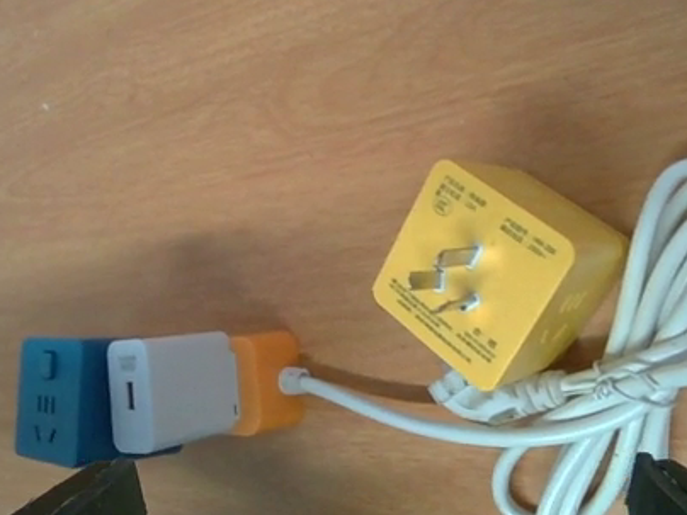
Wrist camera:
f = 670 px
The distance between the lens and the spot at pixel (7, 9) is 56 cm.
Along the camera's viewing axis, the spot at pixel (682, 84) is 23 cm out.
In camera coordinates, the spot at pixel (567, 215) has a depth of 23 cm.
